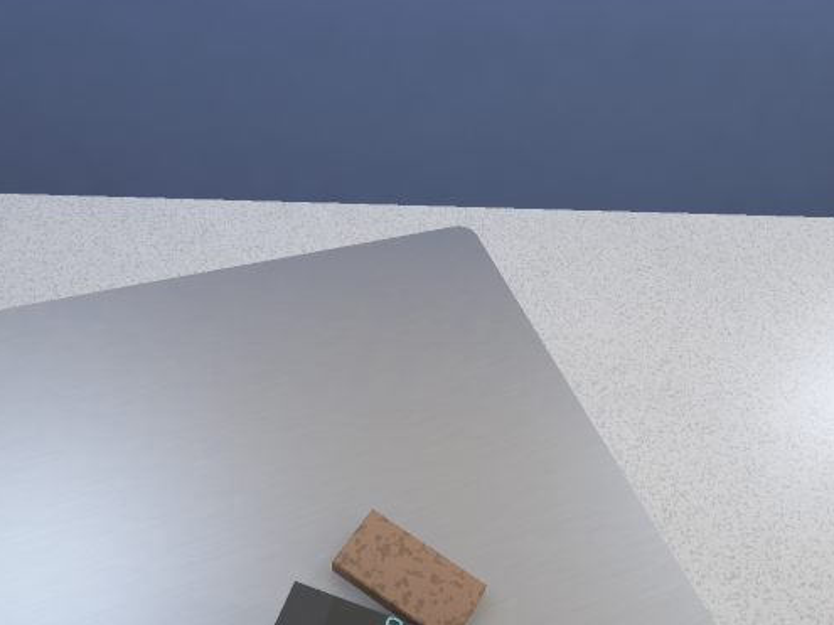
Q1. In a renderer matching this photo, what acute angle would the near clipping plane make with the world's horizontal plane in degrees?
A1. 42°

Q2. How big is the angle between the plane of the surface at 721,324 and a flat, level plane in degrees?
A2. 0°

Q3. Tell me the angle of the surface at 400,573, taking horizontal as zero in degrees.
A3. 0°

